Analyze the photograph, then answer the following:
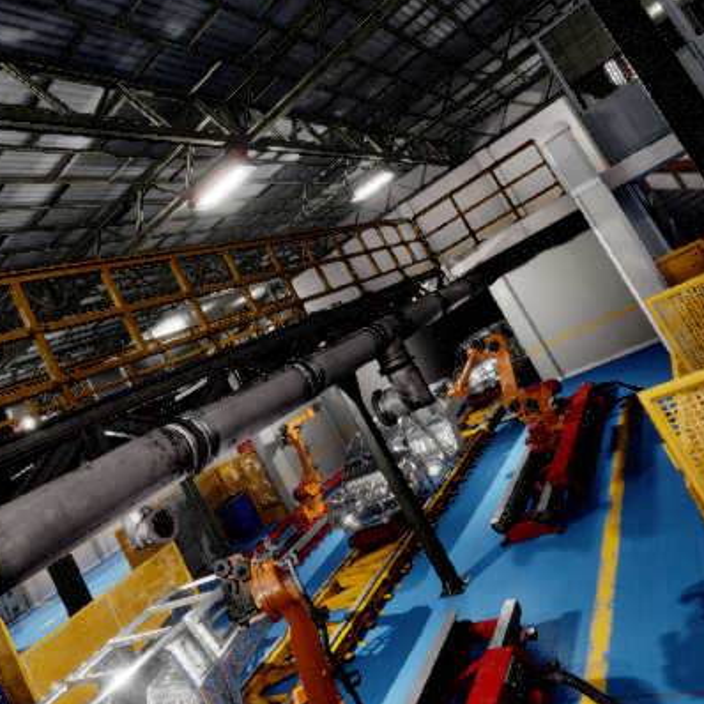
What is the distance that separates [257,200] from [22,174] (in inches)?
360

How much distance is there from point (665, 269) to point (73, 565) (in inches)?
534

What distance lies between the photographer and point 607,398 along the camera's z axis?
12.8m

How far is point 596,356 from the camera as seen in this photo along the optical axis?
15899 mm

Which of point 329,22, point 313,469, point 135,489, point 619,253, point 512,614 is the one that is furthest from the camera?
point 313,469

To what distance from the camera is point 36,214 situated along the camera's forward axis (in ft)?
36.6

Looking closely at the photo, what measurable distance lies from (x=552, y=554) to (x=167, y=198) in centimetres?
1165

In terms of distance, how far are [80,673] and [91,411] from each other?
136 inches

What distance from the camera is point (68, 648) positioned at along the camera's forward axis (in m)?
10.7

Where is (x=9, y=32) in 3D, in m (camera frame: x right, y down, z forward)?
(-4.41, -4.12, 6.54)

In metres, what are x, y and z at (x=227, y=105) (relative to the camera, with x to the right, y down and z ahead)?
(-2.51, -4.95, 10.77)

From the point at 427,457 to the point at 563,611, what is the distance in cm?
675

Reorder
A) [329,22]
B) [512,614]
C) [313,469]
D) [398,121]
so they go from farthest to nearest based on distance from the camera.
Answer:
[398,121] > [313,469] > [329,22] > [512,614]

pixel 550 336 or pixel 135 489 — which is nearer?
pixel 135 489

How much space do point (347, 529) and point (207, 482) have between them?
26.8 feet

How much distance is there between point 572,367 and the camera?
639 inches

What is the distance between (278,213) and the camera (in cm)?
2041

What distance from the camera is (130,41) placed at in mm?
7913

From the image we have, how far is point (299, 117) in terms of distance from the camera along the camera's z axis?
526 inches

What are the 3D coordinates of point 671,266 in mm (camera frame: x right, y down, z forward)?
(5853, -1653, 11250)

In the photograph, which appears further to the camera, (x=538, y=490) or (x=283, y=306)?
(x=538, y=490)

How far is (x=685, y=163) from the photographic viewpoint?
18.8 m
